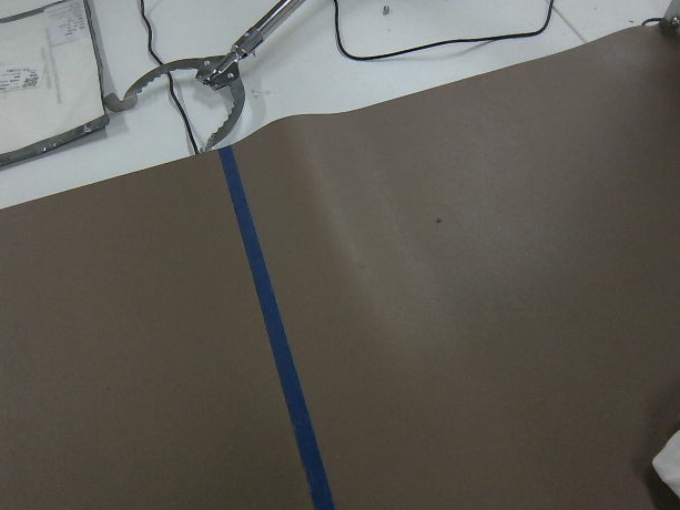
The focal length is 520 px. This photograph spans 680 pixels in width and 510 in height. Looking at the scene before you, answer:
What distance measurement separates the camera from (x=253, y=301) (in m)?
0.316

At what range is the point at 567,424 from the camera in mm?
266

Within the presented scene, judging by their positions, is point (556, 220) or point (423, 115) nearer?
point (556, 220)

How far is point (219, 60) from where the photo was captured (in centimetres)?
55.8

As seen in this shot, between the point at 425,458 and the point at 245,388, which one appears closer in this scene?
the point at 425,458

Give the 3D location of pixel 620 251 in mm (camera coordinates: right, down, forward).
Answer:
(172, -2, 317)

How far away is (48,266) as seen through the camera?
339mm

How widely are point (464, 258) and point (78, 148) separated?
0.427m

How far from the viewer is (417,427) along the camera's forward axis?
0.270 meters

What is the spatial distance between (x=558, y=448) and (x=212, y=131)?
434mm

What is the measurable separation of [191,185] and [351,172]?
0.113 m

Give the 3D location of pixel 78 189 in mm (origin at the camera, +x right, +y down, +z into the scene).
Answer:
(-188, -47, 371)

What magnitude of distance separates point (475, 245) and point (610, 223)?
3.44 inches

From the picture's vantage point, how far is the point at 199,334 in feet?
1.007

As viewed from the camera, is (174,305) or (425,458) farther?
(174,305)

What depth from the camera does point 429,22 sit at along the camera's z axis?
2.006ft

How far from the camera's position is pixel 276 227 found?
34.2 centimetres

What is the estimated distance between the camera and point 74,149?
0.537 meters

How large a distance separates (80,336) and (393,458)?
198 mm

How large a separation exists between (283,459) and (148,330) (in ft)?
0.374

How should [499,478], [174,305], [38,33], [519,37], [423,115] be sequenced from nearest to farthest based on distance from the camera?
[499,478], [174,305], [423,115], [519,37], [38,33]

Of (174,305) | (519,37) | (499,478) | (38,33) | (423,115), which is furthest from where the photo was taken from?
(38,33)

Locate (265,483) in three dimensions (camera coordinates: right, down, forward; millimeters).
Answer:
(-38, 117, 261)
